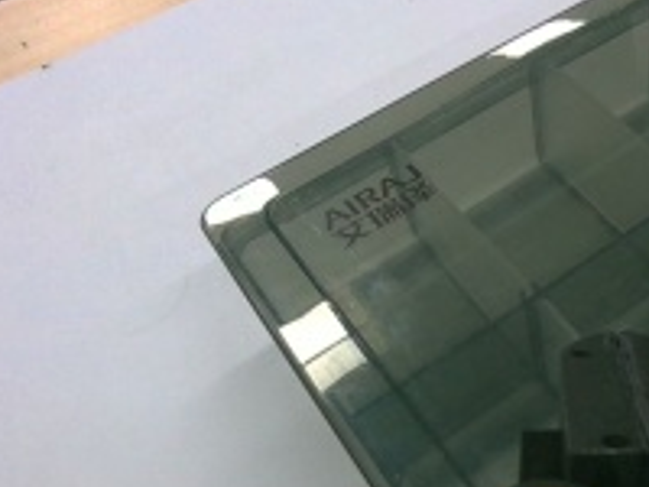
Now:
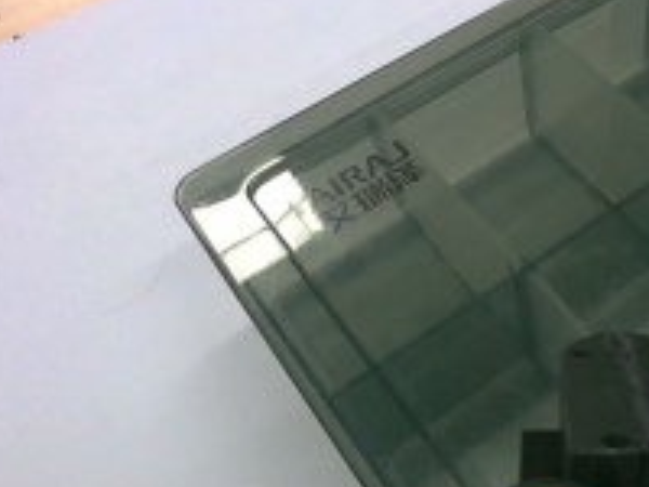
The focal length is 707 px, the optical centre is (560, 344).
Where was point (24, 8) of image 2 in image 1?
[51, 37]
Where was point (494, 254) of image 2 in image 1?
[508, 280]
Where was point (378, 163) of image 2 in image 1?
[391, 185]
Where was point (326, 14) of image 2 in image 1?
[343, 45]
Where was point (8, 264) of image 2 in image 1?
[35, 284]
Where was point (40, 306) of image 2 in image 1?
[66, 325]
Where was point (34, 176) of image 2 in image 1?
[61, 200]
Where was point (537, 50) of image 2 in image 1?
[546, 84]
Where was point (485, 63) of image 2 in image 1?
[498, 96]
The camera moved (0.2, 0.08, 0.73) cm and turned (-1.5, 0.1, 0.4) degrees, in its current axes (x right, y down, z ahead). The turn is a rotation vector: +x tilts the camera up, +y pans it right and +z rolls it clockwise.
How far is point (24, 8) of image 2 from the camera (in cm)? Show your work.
Match in image 1: (51, 37)
Lens distortion: small
Corrected for the turn = (51, 37) rotated by (1.5, -0.1, -0.4) degrees = (41, 18)
Parallax in x = 41 - 24 = 17 px
Pixels from centre = 41 - 560 = -519 px
Depth = (focal length * move right - pixels from centre * move ahead) / parallax = (707 * 0.2 - (-519) * 0.73) / 17 = (141.4 - (-378.87)) / 17 = 520.27 / 17 = 30.6 cm
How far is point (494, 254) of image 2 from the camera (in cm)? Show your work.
Match in image 1: (508, 280)
Lens distortion: small
Corrected for the turn = (508, 280) rotated by (1.5, -0.1, -0.4) degrees = (506, 262)
Parallax in x = 506 - 494 = 12 px
Pixels from centre = 506 - 560 = -54 px
Depth = (focal length * move right - pixels from centre * move ahead) / parallax = (707 * 0.2 - (-54) * 0.73) / 12 = (141.4 - (-39.42)) / 12 = 180.82 / 12 = 15.1 cm
